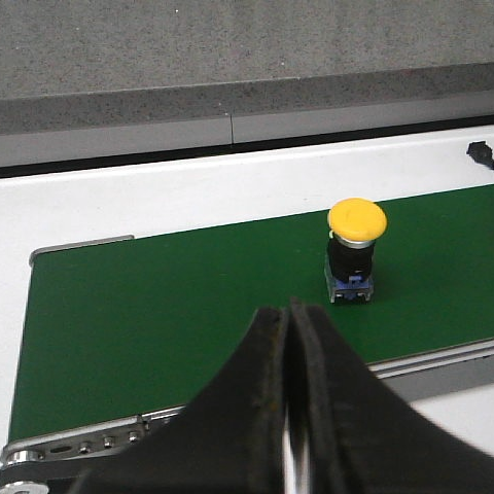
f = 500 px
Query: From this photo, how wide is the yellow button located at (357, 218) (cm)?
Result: about 3.6 cm
